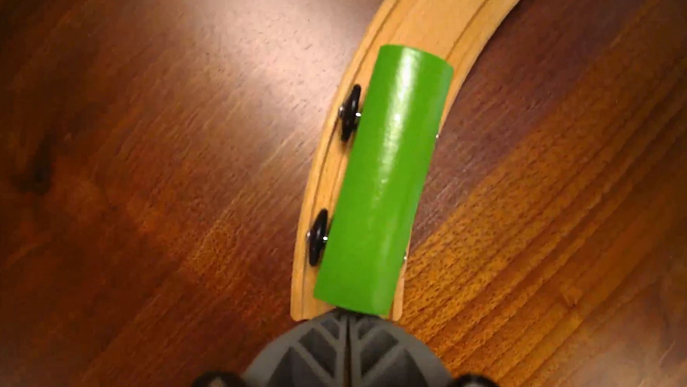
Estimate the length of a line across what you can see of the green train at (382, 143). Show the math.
Real span ≈ 8.3 cm
Edge pixels: (340, 306), (408, 47)
Span in pixels = √((408 - 340)² + (306 - 47)²) = 268 px
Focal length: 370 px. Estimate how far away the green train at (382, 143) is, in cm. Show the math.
Depth = focal length × real span / span in pixels = 370 × 8.3 / 268 = 11.5 cm
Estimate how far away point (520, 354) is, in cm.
14.8
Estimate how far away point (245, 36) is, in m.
0.138
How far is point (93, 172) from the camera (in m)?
0.135
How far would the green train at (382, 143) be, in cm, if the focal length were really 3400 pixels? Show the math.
Depth = focal length × real span / span in pixels = 3400 × 8.3 / 268 = 105.3 cm
